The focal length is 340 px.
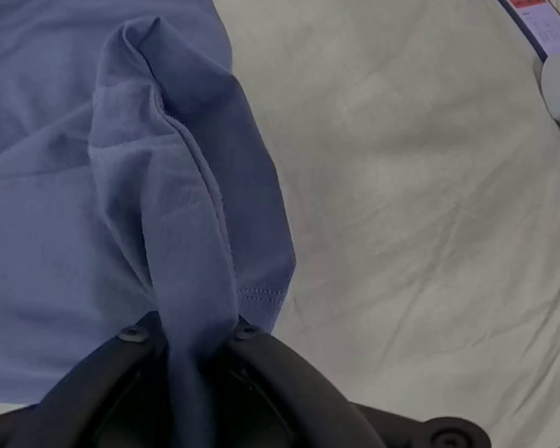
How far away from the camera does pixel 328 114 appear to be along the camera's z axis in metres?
0.197

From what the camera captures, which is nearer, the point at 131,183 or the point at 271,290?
the point at 131,183

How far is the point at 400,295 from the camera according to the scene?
0.588 ft

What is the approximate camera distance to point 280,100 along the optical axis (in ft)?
0.641

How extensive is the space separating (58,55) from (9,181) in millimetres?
94

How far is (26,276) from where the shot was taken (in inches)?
5.69

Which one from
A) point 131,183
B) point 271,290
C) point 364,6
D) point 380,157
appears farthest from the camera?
point 364,6

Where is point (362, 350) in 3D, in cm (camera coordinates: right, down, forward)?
(4.5, 6.7, 17.0)

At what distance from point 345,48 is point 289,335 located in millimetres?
184

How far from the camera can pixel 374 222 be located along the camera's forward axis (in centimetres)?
18.6

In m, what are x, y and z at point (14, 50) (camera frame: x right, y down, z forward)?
(-0.191, -0.125, 0.168)

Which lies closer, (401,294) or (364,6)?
(401,294)

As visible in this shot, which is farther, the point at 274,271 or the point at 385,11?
the point at 385,11

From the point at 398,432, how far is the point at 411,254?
131 millimetres

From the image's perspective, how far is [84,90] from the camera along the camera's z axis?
166 mm

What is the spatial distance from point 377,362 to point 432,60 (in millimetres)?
203

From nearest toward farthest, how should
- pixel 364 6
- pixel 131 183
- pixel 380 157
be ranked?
pixel 131 183 < pixel 380 157 < pixel 364 6

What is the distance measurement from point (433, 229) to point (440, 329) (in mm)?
57

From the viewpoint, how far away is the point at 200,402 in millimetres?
92

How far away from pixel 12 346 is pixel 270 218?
0.159 m

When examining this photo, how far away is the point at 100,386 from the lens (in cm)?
6.3

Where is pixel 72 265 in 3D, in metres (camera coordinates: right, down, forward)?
(-0.103, 0.025, 0.148)

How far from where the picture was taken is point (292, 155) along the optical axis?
188 mm
